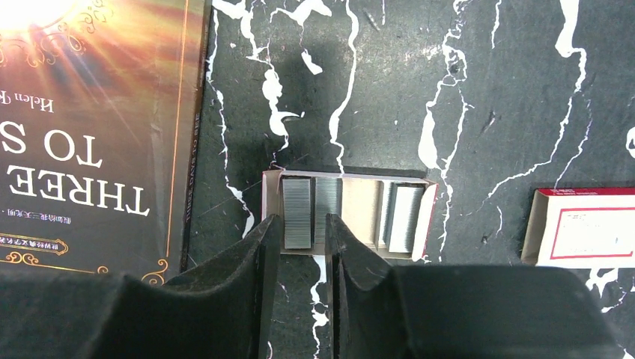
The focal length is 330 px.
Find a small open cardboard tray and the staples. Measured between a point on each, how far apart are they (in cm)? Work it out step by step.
Small open cardboard tray: at (359, 213), depth ≈ 15.5 cm
Staples: at (298, 202), depth ≈ 14.8 cm
Gap across the image ≈ 2.9 cm
Depth gap = 15.5 − 14.8 = 0.7 cm
Straight-line distance = √(gap across the image² + depth gap²) = √(2.9² + 0.7²) = 3.0 cm
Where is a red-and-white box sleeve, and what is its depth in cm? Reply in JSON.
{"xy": [584, 235], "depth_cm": 15.4}
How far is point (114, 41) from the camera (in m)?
0.124
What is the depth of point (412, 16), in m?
0.133
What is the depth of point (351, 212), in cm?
15.5
